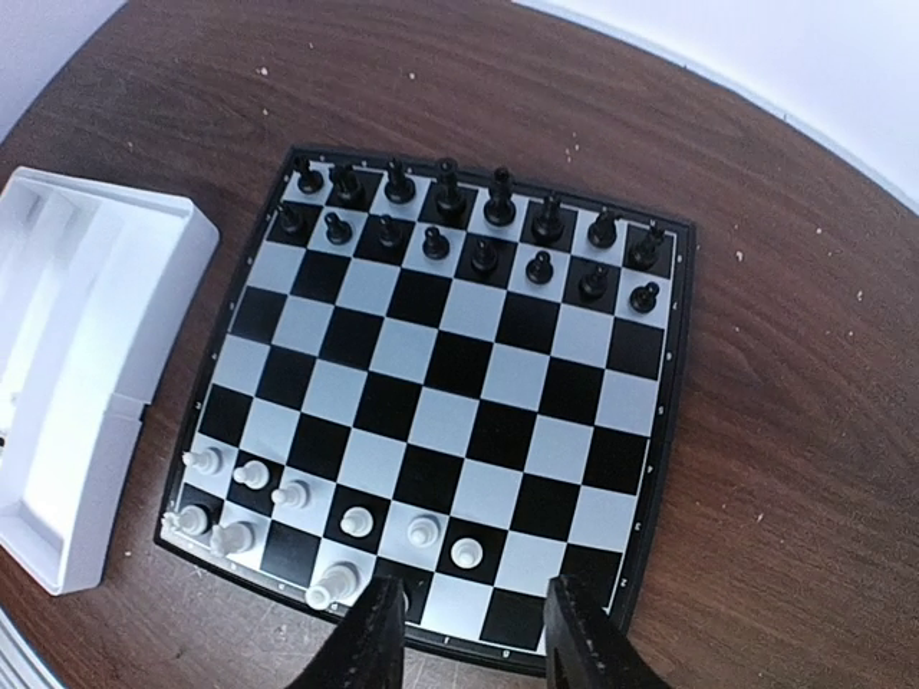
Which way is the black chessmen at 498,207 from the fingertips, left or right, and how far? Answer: 1.7 cm right
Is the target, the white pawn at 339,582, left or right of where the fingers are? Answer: left
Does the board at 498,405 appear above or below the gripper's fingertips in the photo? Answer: above
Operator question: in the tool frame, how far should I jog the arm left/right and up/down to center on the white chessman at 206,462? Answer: 15.0 cm left and 7.4 cm down
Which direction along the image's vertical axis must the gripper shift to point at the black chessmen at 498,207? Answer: up
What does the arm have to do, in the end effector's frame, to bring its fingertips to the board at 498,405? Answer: 1.5 cm right, 4.8 cm down and 15.9 cm forward
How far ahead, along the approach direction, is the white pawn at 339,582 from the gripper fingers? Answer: 9.1 cm
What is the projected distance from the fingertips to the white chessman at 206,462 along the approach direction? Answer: 13.3 cm
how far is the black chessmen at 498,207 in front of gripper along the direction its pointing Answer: 22.5 cm
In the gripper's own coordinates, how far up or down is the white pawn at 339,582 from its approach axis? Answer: 11.4 cm down
